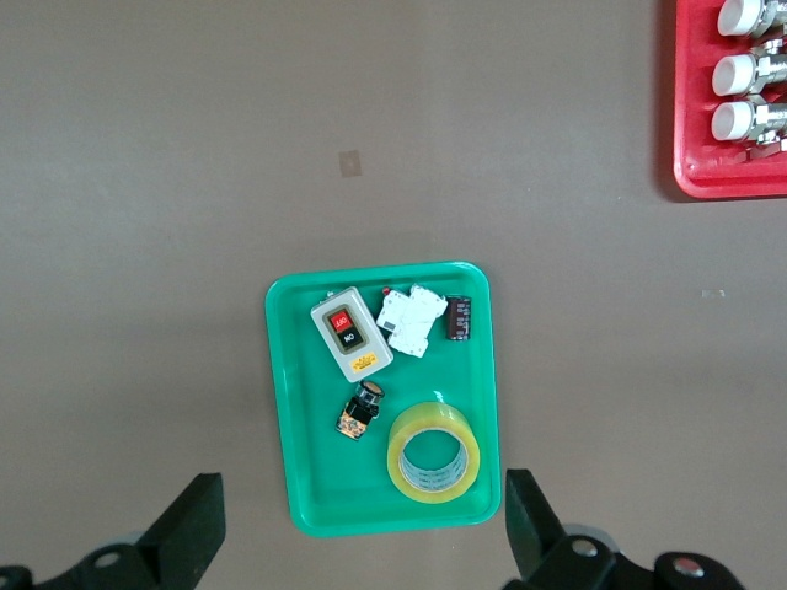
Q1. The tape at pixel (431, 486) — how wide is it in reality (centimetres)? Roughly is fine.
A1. roughly 11 cm

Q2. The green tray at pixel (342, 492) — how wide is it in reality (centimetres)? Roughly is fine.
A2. roughly 26 cm

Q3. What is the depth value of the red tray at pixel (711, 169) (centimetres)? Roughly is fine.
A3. 57 cm or so.

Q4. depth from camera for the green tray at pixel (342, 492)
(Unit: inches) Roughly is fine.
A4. Roughly 24 in.

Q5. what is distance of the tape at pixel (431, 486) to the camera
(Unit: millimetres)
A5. The camera is 578 mm from the tape at pixel (431, 486).

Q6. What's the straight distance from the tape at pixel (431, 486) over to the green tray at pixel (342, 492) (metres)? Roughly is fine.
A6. It's about 0.12 m.

